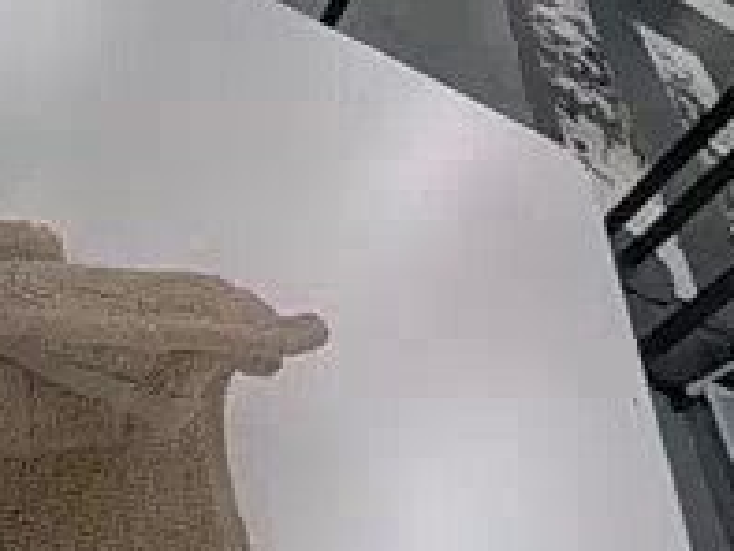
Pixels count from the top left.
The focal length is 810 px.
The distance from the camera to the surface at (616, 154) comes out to 304 centimetres.
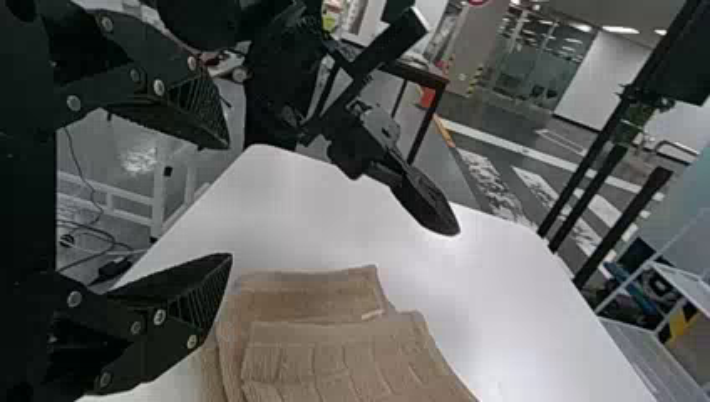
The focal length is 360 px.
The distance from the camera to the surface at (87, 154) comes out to 191 centimetres.
